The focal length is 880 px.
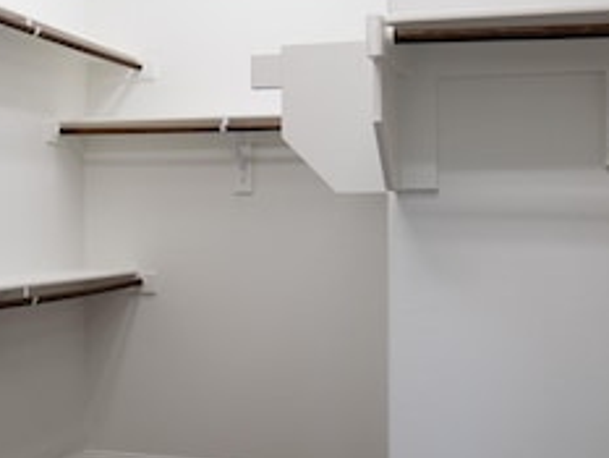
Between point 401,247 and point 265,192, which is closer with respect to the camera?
point 401,247

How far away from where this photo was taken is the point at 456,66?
83.3 inches

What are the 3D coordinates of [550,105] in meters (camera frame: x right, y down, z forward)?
(0.57, -0.29, 2.07)

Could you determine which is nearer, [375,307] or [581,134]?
[581,134]

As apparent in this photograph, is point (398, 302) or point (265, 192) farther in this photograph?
point (265, 192)

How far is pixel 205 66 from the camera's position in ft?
12.7

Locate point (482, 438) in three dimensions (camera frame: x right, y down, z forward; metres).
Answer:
(0.42, 0.49, 2.10)

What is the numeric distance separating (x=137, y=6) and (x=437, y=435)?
102 inches

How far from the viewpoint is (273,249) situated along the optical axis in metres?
3.78

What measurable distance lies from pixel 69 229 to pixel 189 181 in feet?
1.86

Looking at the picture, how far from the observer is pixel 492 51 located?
208 centimetres

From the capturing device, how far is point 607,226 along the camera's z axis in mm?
2035

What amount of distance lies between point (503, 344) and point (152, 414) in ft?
7.26

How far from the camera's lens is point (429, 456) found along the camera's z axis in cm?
213

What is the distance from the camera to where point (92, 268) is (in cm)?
394

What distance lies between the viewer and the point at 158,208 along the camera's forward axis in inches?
154

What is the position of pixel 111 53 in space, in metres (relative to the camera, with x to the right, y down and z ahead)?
(-0.79, -0.72, 3.59)

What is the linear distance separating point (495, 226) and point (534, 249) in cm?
11

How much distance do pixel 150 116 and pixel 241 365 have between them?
1.17 meters

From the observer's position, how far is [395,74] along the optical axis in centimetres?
211

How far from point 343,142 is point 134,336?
1.99m
